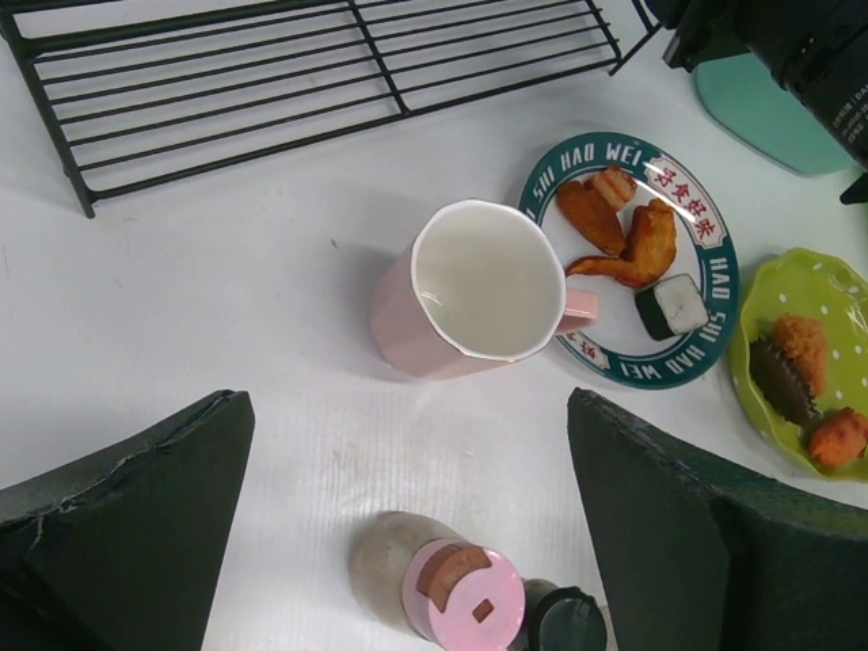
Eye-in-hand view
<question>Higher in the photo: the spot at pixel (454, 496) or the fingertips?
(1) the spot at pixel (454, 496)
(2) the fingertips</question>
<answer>(2)</answer>
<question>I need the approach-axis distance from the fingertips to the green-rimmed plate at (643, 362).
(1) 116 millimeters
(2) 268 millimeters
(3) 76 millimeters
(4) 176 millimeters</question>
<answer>(4)</answer>
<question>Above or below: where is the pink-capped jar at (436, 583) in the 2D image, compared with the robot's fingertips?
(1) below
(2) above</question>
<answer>(1)</answer>
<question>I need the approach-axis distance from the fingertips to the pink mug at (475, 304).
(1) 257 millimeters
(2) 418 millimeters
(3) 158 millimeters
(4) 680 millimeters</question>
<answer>(3)</answer>
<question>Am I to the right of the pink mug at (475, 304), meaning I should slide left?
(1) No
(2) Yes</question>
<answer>(1)</answer>
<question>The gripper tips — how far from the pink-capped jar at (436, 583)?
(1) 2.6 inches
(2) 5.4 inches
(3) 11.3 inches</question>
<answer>(2)</answer>
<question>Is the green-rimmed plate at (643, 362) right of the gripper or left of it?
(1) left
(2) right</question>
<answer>(2)</answer>
